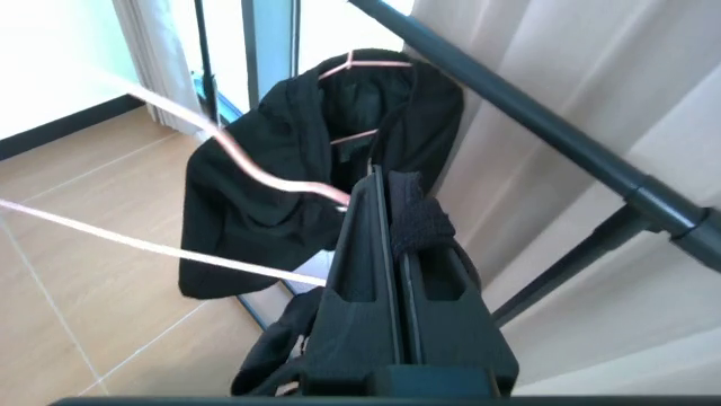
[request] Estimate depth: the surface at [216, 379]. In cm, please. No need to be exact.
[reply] 112 centimeters.
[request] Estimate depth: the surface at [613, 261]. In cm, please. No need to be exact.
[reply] 57 centimeters.
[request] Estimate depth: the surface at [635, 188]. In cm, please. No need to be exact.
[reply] 26 centimeters.
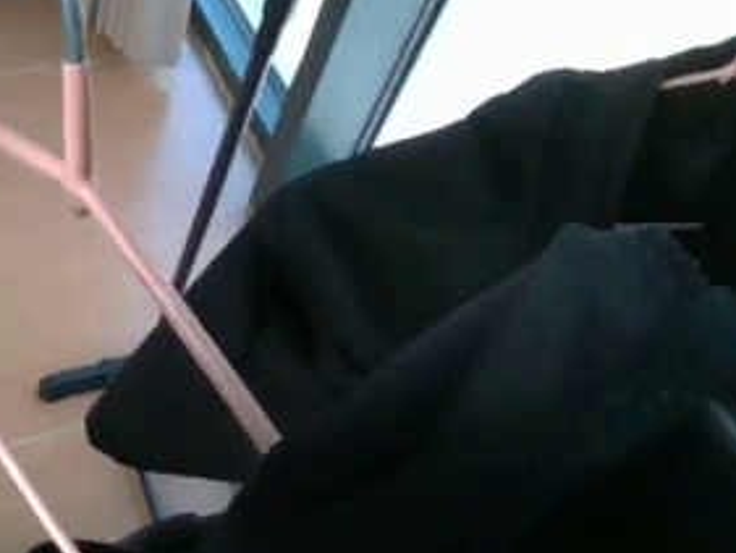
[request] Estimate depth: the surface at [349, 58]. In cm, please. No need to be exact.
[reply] 136 centimeters.
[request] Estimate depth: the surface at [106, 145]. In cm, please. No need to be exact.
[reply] 163 centimeters.
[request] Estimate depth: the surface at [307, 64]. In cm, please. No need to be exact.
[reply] 137 centimeters.
